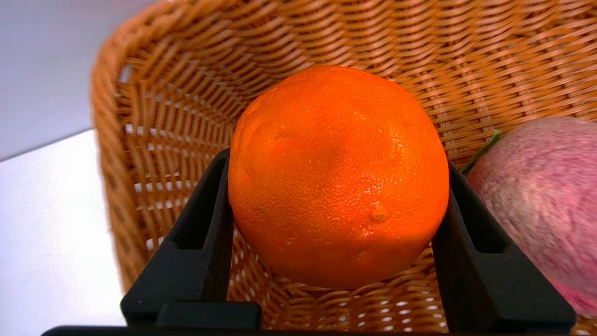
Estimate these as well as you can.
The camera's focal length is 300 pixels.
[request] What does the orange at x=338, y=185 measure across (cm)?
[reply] 6 cm
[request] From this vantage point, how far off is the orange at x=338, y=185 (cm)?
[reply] 7 cm or so.
